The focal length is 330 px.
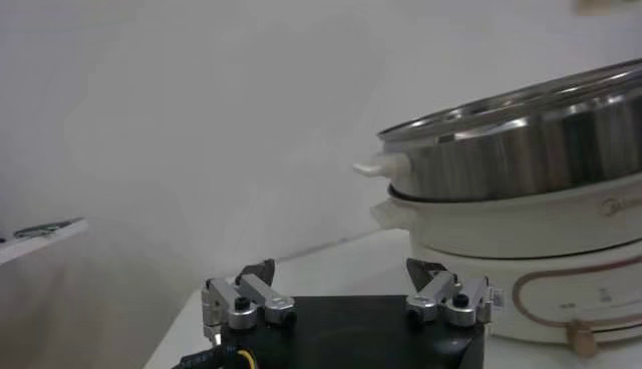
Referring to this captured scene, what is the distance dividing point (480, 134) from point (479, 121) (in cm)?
1.1

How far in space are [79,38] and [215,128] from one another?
293mm

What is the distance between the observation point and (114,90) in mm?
633

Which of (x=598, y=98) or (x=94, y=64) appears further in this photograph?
(x=94, y=64)

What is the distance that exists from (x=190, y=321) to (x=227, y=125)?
36.7 centimetres

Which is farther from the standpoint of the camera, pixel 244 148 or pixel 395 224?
pixel 244 148

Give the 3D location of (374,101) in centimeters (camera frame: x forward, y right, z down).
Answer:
(68.3, 11.0, -18.2)

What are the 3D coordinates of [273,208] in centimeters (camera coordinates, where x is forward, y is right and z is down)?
(69.8, -10.1, 3.8)

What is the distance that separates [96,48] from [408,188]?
640 mm

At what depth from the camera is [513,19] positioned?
0.676m

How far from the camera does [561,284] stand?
0.878 feet

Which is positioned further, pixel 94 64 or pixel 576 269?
pixel 94 64

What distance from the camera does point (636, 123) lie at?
9.21 inches

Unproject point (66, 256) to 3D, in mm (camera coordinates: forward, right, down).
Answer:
(675, -524, 136)

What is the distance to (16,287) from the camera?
676 millimetres

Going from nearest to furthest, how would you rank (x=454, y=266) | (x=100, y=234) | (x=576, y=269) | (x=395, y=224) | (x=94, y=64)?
(x=576, y=269) → (x=454, y=266) → (x=395, y=224) → (x=94, y=64) → (x=100, y=234)

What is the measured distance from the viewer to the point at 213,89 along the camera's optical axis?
2.131 feet

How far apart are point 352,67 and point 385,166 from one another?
396 mm

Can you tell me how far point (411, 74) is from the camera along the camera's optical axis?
26.78 inches

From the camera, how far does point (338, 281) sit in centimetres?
54.3

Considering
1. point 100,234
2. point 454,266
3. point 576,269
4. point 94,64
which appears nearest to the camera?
point 576,269

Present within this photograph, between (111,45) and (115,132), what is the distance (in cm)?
16.3

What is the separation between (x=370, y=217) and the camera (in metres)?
0.719
